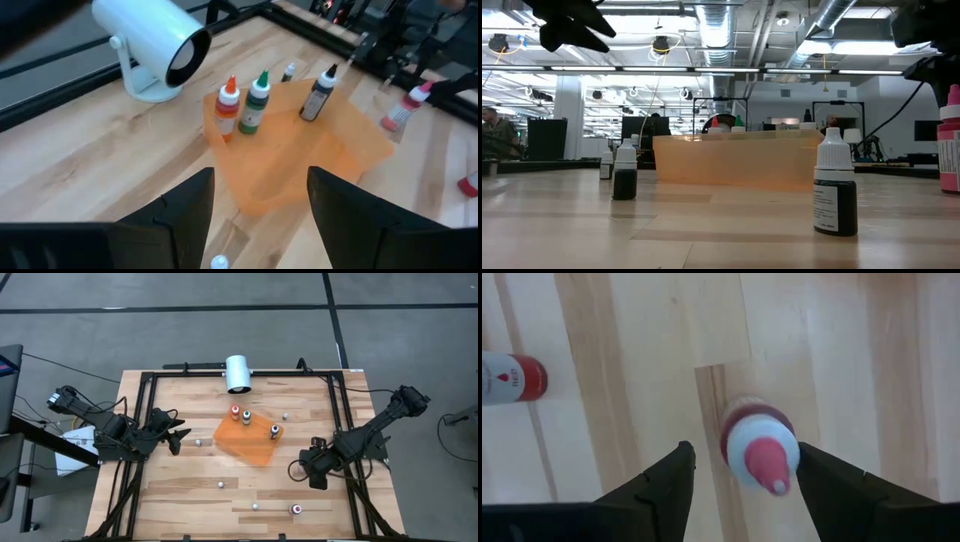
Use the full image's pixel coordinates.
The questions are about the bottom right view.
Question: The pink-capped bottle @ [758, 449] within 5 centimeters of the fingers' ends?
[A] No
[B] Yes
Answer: [B]

